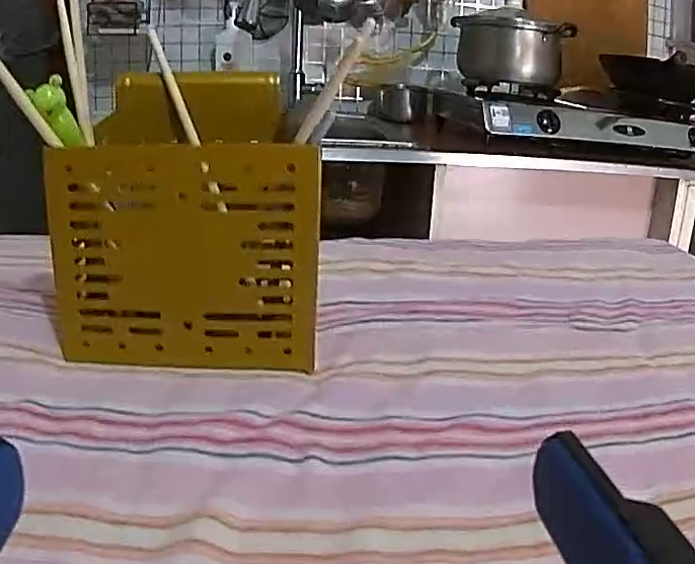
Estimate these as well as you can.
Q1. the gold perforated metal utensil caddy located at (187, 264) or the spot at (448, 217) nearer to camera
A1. It looks like the gold perforated metal utensil caddy located at (187, 264) is nearer.

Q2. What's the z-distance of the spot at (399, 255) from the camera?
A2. The spot at (399, 255) sits about 52.2 cm away.

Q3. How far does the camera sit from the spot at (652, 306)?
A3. 45.4 cm from the camera.

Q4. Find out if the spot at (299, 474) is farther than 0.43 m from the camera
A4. no

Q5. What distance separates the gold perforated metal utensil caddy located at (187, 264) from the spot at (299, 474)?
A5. 13.3 cm

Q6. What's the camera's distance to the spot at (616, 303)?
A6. 45.8 cm, roughly.

